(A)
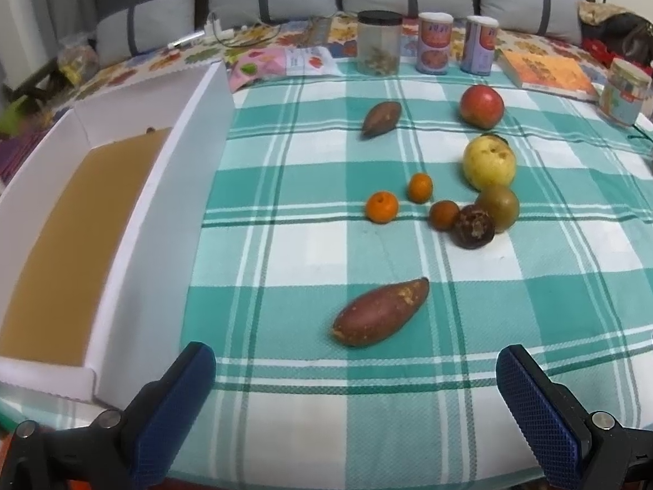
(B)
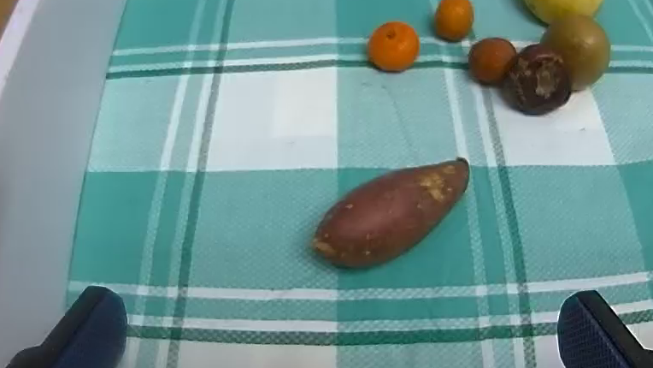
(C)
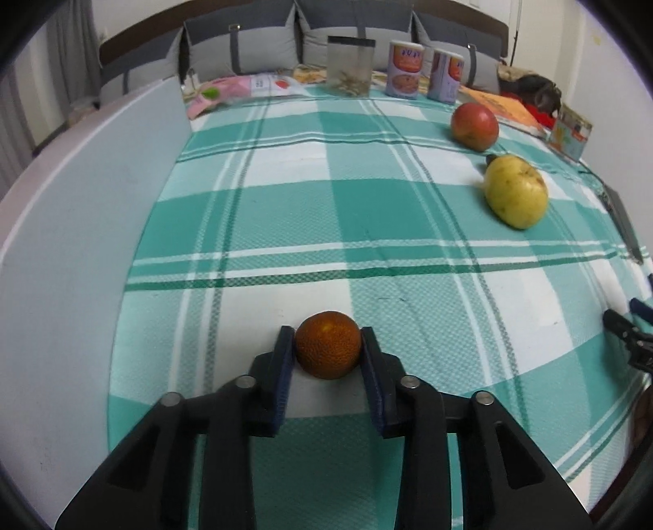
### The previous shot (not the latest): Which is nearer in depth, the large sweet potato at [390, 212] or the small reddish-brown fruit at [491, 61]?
The large sweet potato, it seems.

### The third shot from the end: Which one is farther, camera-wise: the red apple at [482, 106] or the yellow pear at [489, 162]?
The red apple is farther.

